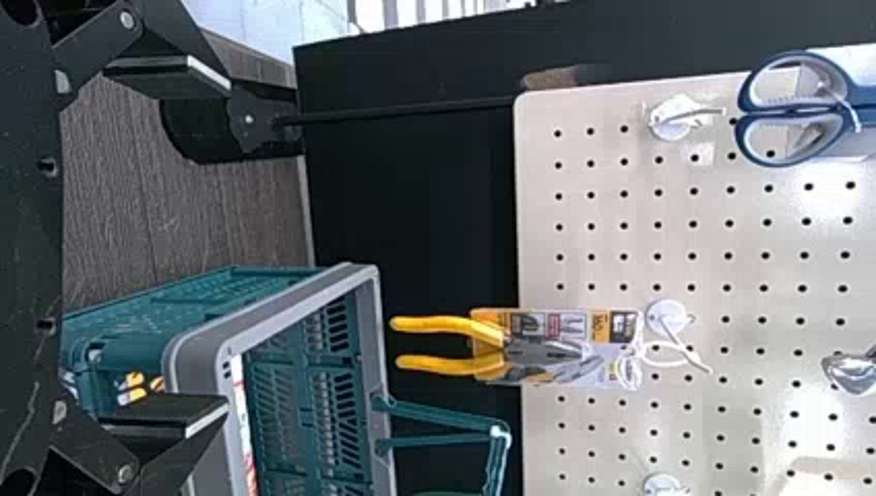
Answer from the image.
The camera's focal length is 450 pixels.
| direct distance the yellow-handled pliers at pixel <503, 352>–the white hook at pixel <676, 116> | 24.3 centimetres. |
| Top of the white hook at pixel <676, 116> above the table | 43.2 centimetres. |
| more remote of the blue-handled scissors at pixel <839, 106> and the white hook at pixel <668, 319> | The white hook. |
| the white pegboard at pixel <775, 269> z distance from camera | 38.6 centimetres. |
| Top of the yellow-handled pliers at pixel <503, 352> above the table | 31.9 centimetres. |
